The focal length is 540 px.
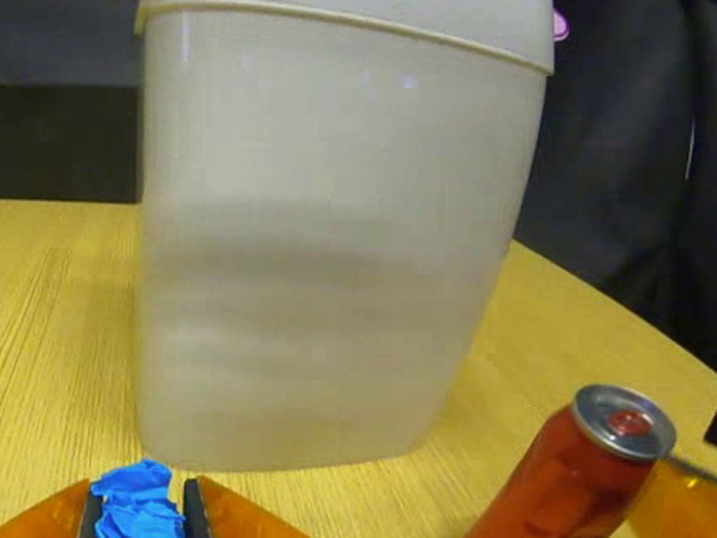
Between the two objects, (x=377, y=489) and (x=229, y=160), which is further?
(x=377, y=489)

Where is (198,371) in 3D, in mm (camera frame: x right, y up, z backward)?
(-72, -54, -232)

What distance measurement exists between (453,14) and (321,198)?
0.11 metres

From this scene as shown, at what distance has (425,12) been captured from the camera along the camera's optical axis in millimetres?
195

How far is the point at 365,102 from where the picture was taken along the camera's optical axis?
201mm

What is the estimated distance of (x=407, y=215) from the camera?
0.755 ft

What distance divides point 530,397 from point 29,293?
17.75 inches

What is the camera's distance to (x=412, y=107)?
0.686 ft

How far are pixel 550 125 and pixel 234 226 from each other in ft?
2.50

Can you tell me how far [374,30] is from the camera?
7.47 inches

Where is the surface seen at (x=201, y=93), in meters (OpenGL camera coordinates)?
(-0.053, 0.073, -0.178)

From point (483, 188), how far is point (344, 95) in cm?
8.3

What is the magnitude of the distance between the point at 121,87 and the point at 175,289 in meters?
0.56

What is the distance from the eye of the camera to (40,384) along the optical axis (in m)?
0.30

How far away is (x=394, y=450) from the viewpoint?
12.22 inches

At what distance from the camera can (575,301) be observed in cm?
68.2

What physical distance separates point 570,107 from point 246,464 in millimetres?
798

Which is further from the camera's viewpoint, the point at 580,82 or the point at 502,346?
the point at 580,82

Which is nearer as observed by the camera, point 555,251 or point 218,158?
point 218,158

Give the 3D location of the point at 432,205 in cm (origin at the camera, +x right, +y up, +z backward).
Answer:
(3.4, 3.1, -23.3)

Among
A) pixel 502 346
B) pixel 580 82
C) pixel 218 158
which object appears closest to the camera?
pixel 218 158

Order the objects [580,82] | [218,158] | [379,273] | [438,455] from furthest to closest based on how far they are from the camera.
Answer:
[580,82] > [438,455] > [379,273] > [218,158]

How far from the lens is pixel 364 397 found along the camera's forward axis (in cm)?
27.3
